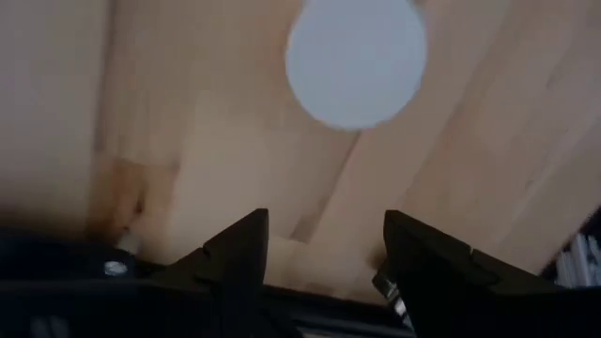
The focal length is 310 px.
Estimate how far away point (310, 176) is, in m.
0.19
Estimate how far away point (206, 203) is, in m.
0.18
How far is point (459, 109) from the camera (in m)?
0.18
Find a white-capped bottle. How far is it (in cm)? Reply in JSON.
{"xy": [356, 60], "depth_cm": 9.6}
